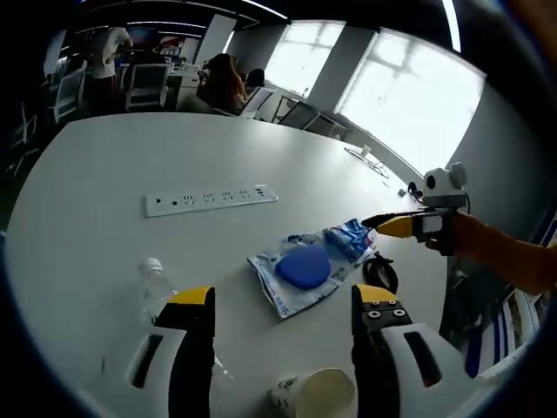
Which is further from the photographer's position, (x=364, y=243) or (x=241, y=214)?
(x=364, y=243)

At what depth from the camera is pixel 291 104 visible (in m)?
2.68

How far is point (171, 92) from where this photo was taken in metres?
2.00

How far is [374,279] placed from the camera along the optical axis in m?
0.35

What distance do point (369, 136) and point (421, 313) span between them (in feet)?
7.69

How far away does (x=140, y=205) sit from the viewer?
26.0cm

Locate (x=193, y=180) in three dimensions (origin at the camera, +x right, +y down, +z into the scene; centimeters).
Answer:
(-19.8, -6.0, 36.9)

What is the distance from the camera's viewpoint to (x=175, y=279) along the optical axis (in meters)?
0.21

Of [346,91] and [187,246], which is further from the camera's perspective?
[346,91]

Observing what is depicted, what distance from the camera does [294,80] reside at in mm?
2957

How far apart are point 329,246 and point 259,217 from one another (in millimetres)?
156

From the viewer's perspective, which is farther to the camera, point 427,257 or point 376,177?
point 376,177

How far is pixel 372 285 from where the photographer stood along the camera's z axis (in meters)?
0.34

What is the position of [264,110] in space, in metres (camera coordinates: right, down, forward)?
(-0.354, -1.795, 3.033)

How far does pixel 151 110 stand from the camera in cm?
150.8

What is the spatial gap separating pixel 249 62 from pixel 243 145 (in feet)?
16.52

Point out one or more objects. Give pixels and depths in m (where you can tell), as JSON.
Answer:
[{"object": "blue-disc packet", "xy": [300, 270], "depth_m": 0.296}, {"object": "cup", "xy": [318, 394]}, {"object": "power strip", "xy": [211, 199], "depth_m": 0.349}, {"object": "table", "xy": [104, 165]}]

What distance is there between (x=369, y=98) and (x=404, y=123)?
622 millimetres
